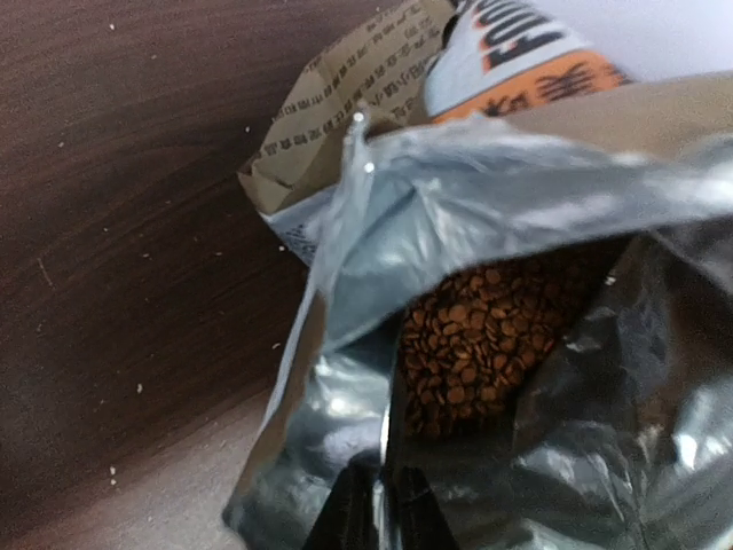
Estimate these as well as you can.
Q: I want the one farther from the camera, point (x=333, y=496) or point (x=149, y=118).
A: Point (x=149, y=118)
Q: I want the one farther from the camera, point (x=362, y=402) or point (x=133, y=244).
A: Point (x=133, y=244)
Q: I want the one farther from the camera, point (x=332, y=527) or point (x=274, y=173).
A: Point (x=274, y=173)
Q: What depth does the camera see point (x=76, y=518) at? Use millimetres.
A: 142 mm
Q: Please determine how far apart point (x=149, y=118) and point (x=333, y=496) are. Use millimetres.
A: 251 mm
